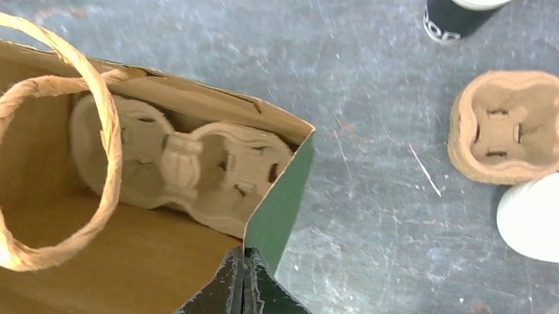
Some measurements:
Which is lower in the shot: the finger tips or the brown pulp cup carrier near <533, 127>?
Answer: the finger tips
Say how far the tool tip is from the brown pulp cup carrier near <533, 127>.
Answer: 40.4 cm
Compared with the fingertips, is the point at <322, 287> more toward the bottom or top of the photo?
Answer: bottom
